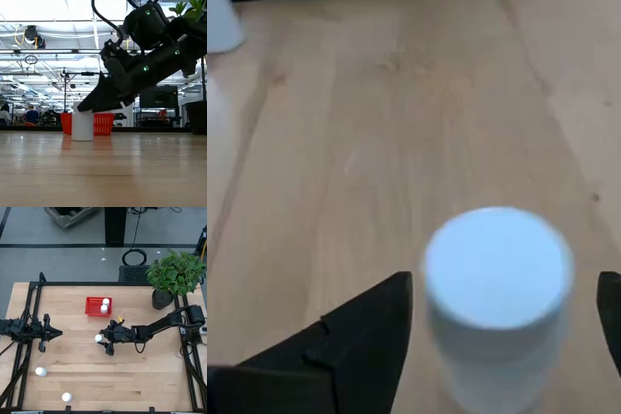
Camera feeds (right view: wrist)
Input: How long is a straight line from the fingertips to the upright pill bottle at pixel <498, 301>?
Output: I'd put it at 2.0 centimetres.
